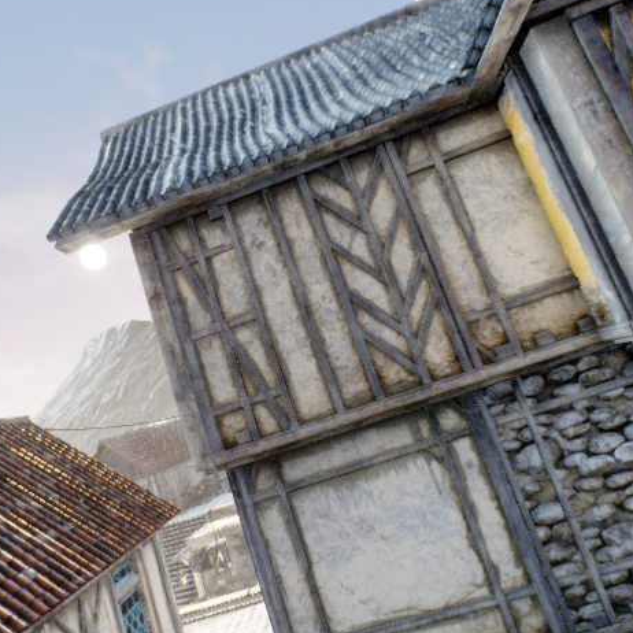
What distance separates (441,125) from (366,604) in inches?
220

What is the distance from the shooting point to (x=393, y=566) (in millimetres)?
5052

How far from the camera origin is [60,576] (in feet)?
18.5

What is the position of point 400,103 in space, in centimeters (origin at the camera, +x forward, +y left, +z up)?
(469, -85, 220)

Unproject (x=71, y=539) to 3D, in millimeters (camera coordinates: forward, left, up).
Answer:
(6466, 3825, -3474)

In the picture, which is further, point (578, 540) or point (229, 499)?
point (229, 499)

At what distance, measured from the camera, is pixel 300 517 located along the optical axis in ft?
17.0

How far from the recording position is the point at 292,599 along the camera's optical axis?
506 centimetres

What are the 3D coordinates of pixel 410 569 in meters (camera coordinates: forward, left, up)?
(5.04, -1.06, -2.91)

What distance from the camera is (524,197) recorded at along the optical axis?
501 centimetres

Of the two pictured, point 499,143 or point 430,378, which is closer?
point 430,378

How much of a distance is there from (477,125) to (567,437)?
3685 millimetres

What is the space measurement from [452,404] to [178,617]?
6.82 metres

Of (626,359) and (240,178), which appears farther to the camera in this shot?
(626,359)

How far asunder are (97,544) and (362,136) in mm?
7087

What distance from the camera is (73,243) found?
4924 millimetres

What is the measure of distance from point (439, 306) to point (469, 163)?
5.45 feet

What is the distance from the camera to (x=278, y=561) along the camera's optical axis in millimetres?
5133

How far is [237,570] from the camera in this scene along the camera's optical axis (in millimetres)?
19041

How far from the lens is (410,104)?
4722mm

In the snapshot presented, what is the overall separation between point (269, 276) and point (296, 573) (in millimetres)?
3530

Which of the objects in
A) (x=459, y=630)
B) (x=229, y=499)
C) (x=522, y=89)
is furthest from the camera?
(x=229, y=499)

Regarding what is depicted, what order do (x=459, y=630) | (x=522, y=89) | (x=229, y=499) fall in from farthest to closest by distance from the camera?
(x=229, y=499)
(x=459, y=630)
(x=522, y=89)
